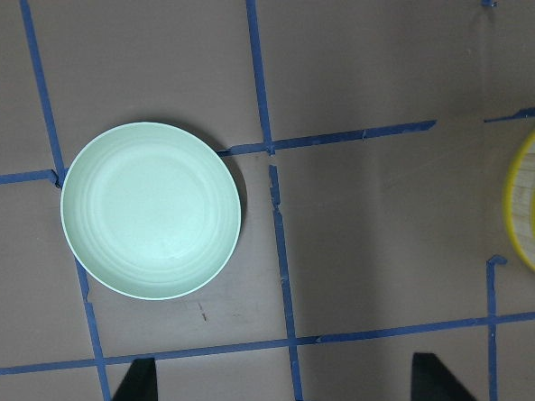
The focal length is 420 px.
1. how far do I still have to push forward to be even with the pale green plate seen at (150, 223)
32.7 centimeters.
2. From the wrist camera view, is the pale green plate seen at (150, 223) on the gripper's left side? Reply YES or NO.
YES.
